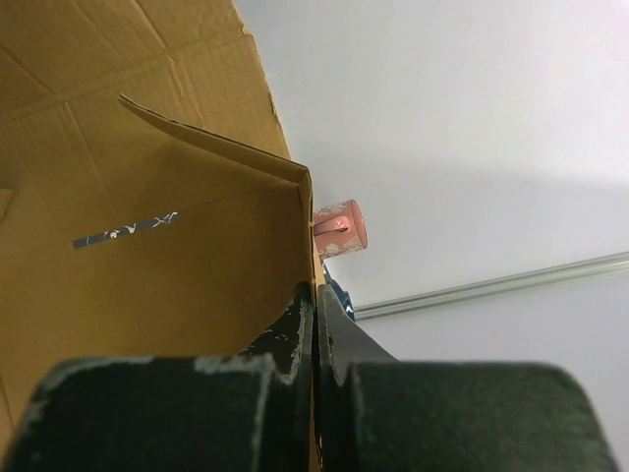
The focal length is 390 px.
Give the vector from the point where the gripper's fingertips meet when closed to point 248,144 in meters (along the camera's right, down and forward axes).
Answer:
(-0.028, -0.060, 0.013)

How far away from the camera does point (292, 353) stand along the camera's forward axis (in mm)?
80

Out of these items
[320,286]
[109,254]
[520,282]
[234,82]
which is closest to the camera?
[320,286]

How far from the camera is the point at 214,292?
0.179 m

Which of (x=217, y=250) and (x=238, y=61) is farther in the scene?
(x=217, y=250)

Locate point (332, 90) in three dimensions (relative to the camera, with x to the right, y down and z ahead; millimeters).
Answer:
(24, -251, 646)

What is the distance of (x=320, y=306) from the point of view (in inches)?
4.49

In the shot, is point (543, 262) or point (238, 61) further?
point (543, 262)

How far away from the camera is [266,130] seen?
16.2 centimetres

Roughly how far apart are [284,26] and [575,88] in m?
0.469

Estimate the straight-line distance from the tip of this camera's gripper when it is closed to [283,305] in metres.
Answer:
0.032

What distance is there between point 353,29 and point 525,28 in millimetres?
254

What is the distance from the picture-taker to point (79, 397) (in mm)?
32

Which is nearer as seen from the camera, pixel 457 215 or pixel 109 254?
pixel 109 254

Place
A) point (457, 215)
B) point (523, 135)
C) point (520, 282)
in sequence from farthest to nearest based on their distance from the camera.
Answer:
point (520, 282) > point (457, 215) > point (523, 135)

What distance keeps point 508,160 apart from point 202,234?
654 mm

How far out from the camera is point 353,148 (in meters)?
0.701

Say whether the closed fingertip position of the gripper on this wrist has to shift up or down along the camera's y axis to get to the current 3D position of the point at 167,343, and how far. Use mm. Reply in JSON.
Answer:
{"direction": "down", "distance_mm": 30}

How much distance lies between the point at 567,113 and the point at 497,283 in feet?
1.194

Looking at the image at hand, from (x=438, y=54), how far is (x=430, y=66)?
20 millimetres

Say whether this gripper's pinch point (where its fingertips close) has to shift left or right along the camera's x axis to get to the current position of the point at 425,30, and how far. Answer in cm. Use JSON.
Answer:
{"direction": "right", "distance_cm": 16.4}

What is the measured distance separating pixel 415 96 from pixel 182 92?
1.811 ft

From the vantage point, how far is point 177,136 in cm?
16.8

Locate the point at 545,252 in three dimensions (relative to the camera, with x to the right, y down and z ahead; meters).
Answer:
(0.467, 0.025, 0.784)

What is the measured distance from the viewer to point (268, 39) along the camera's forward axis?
612mm

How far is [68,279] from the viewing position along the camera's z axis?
7.29 inches

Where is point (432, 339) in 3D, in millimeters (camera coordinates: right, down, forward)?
(236, 205, 791)
